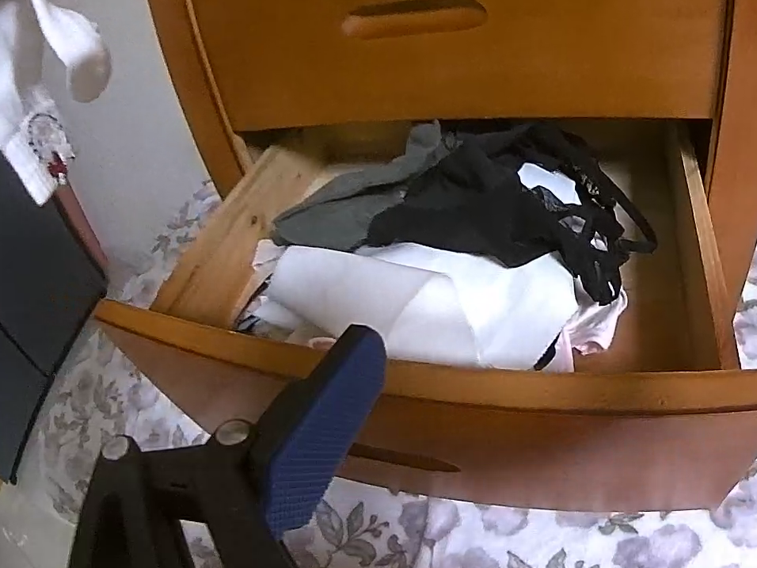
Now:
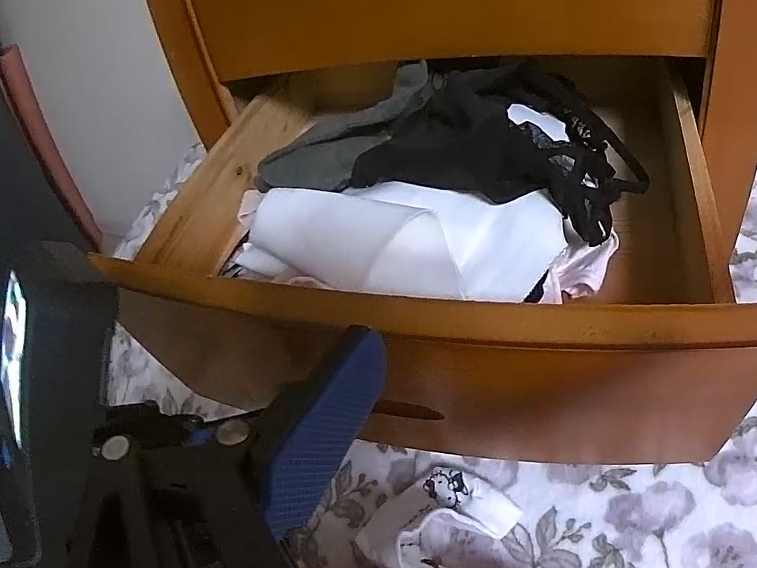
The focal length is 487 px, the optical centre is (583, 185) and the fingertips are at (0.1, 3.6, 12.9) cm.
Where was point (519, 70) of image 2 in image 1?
[531, 130]
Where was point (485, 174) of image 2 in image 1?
[499, 236]
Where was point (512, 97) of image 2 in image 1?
[524, 157]
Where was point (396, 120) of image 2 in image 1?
[410, 178]
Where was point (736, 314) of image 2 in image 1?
[740, 380]
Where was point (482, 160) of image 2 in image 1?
[495, 223]
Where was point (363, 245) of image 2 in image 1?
[380, 308]
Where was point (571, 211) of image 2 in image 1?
[581, 271]
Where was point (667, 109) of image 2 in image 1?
[674, 165]
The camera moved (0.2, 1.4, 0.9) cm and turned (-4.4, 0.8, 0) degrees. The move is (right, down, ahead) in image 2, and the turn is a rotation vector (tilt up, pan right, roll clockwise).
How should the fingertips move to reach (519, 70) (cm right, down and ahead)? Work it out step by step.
Same point in image 1: (531, 130)
Lens distortion: too large to triangulate
Depth ≈ 30.8 cm
Right of the camera ≈ -4.1 cm
Down from the camera ≈ -7.5 cm
From the fingertips = (right, down, depth) − fingertips = (-4.1, -7.5, 30.8) − (0.1, 3.6, 12.9) = (-4.2, -11.1, 17.9) cm
Between the fingers? no
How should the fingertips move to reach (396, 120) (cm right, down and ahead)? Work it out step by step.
Same point in image 1: (410, 178)
Lens distortion: too large to triangulate
Depth ≈ 29.1 cm
Right of the camera ≈ -11.9 cm
Down from the camera ≈ -4.2 cm
From the fingertips = (right, down, depth) − fingertips = (-11.9, -4.2, 29.1) − (0.1, 3.6, 12.9) = (-12.0, -7.8, 16.2) cm
Between the fingers? no
